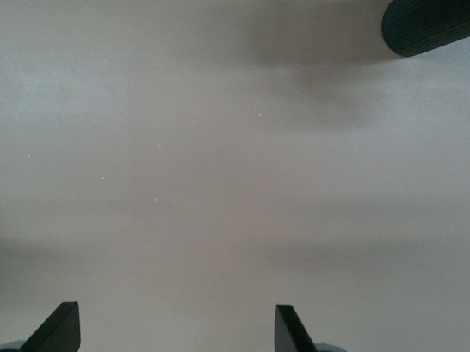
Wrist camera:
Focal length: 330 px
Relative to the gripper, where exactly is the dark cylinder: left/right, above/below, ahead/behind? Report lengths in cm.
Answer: 28cm right, 24cm up, 25cm forward
